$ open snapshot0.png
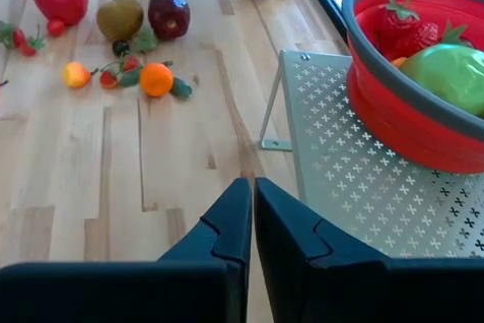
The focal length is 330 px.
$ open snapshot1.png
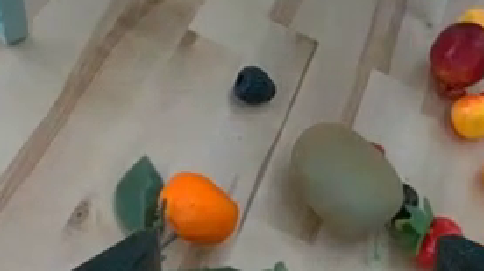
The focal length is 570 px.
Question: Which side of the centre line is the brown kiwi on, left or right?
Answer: right

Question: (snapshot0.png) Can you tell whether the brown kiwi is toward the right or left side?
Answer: left

